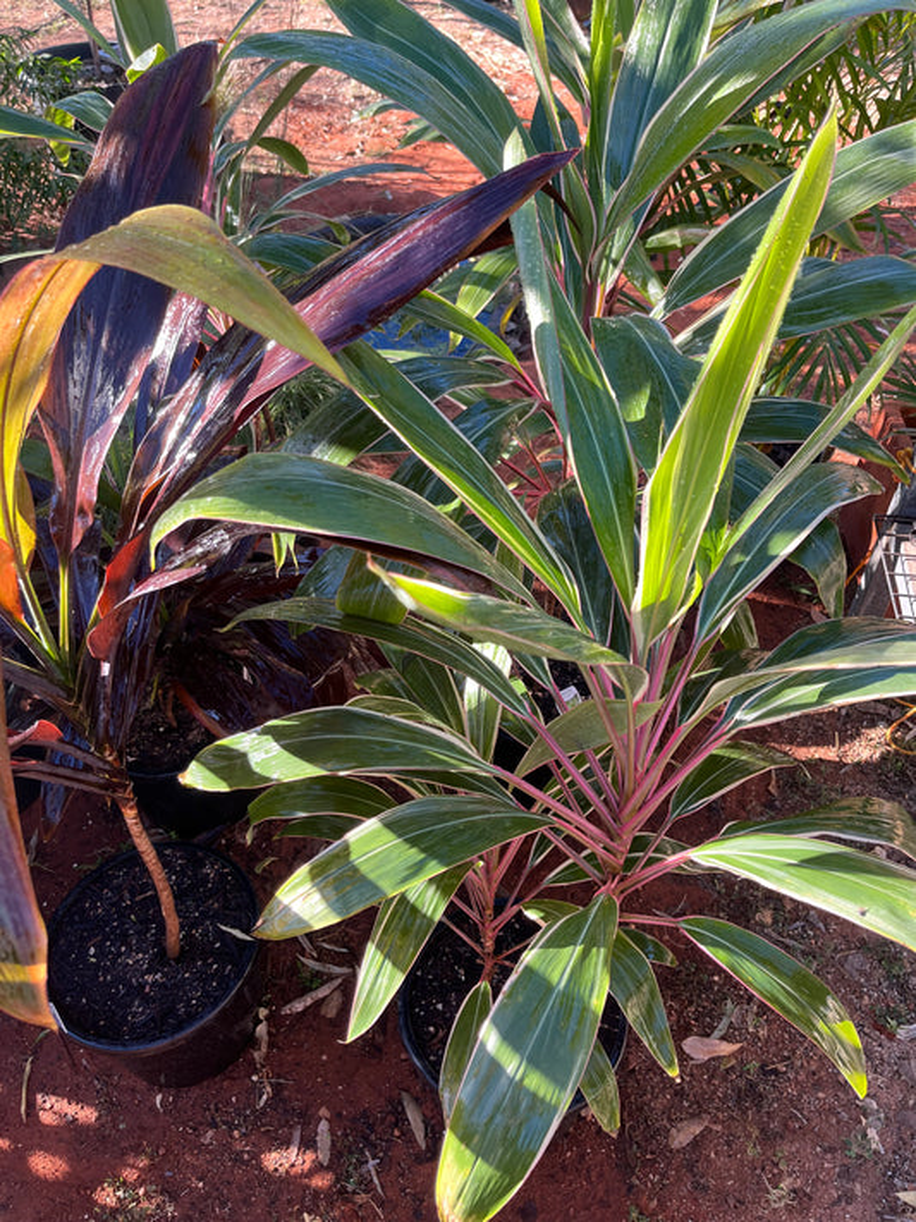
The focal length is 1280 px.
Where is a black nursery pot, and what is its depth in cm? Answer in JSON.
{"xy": [141, 977], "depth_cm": 128.1}
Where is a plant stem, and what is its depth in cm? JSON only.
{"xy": [152, 867], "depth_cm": 115.7}
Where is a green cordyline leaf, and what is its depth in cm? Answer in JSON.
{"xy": [724, 403], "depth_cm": 81.0}
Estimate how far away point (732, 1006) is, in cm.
142.3
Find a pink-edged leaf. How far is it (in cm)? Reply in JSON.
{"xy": [119, 298], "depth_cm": 102.0}
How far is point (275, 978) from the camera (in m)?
1.445
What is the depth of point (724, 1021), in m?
1.407
